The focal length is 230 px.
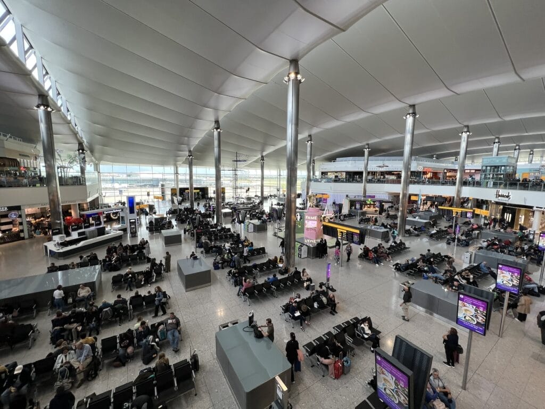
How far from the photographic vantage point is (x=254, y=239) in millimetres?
17141

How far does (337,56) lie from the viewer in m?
12.5

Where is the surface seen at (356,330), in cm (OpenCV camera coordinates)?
(223, 333, 621)

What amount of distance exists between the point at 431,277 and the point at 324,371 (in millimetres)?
7387

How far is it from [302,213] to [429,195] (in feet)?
82.9

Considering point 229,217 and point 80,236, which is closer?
point 80,236

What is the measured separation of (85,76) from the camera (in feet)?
43.1

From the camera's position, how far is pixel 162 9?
791 cm

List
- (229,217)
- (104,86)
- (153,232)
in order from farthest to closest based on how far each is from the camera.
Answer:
(229,217)
(153,232)
(104,86)

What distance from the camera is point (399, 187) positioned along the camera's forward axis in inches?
1204

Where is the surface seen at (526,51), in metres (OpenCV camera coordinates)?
(11.41, -6.84, 10.54)

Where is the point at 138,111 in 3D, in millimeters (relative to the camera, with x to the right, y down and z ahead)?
(-10222, -7104, 17859)

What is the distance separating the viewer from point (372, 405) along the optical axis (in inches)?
155

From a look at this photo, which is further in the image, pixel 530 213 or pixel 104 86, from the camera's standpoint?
pixel 530 213

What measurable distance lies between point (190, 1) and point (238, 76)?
15.0 ft

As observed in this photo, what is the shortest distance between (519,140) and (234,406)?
145 feet

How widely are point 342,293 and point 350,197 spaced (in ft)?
86.2

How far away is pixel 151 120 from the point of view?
20062 millimetres

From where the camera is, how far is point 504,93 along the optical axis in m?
16.9

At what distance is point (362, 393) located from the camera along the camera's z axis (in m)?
4.72

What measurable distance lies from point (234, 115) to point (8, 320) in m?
19.7

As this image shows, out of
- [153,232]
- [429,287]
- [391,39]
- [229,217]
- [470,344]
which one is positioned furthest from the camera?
[229,217]

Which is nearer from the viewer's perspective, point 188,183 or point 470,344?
point 470,344
